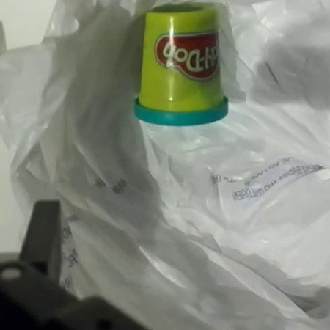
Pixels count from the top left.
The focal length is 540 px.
### need width of the teal-lidded green tub at (180, 62)
Tell me briefly.
The teal-lidded green tub at (180, 62) is approximately 1.5 in in width.

### Guess the length of the teal-lidded green tub at (180, 62). Tell me briefly.
The estimate for the length of the teal-lidded green tub at (180, 62) is 2.4 in.

